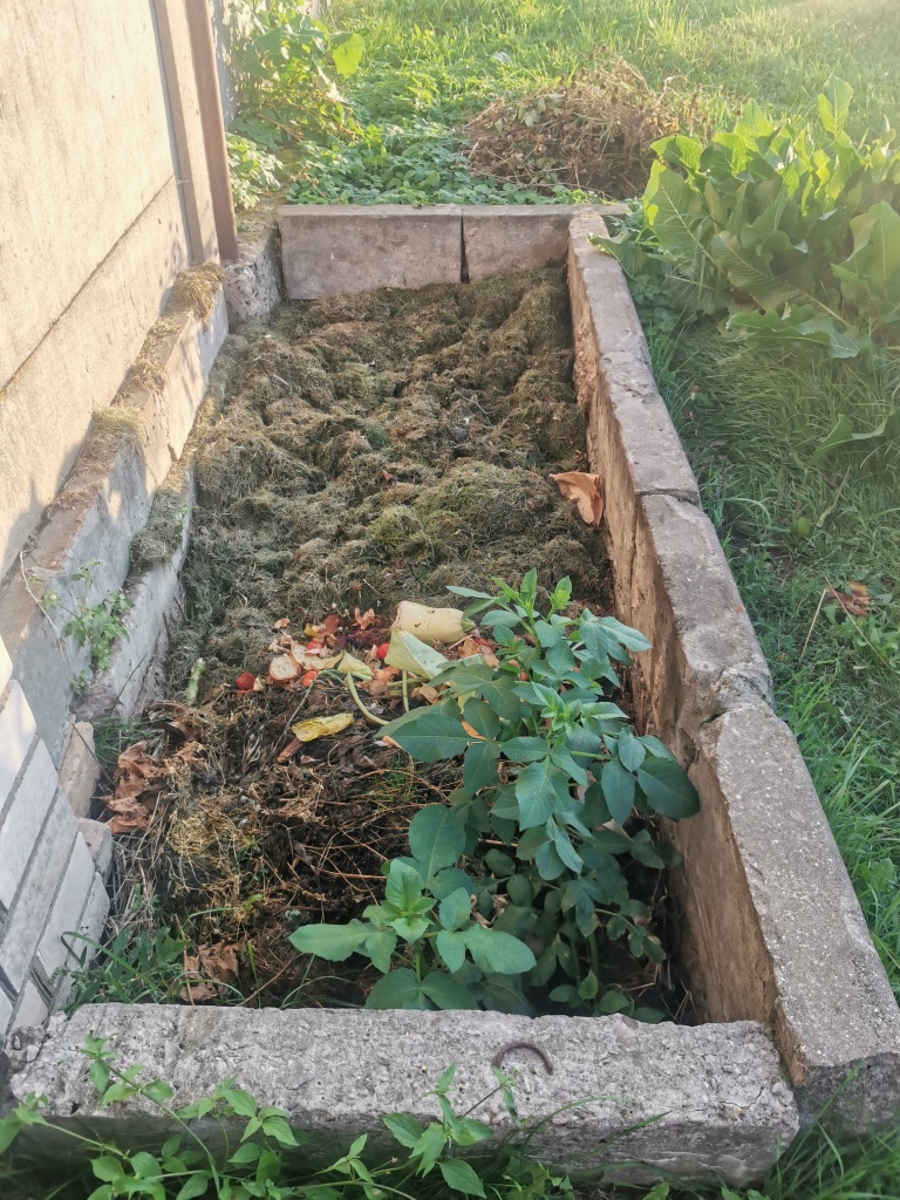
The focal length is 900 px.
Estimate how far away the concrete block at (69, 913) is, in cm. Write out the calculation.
Edge pixels: (88, 849), (45, 971)
True size: about 24.4 cm
Apparent size = sqrt((88 - 45)^2 + (971 - 849)^2) = 129 px
Depth = focal length * true size / apparent size = 900 * 24.4 / 129 = 170.2 cm
